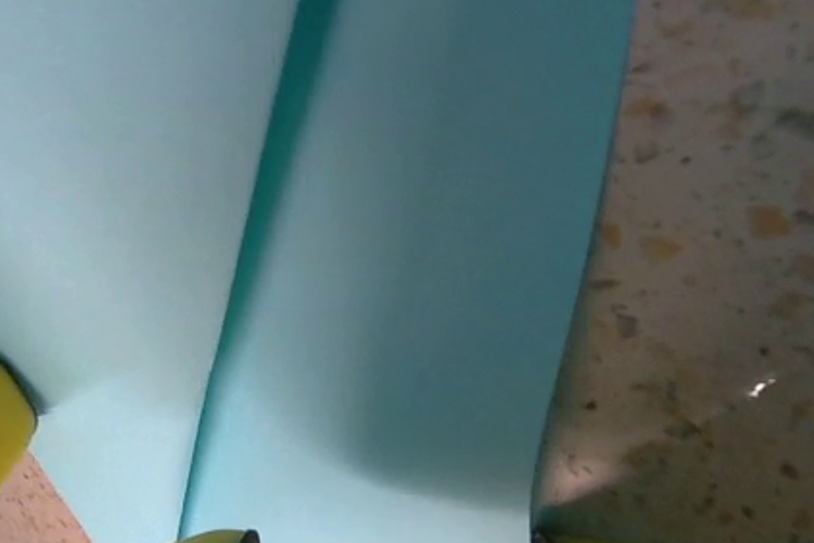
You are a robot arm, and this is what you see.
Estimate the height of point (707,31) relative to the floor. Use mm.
0
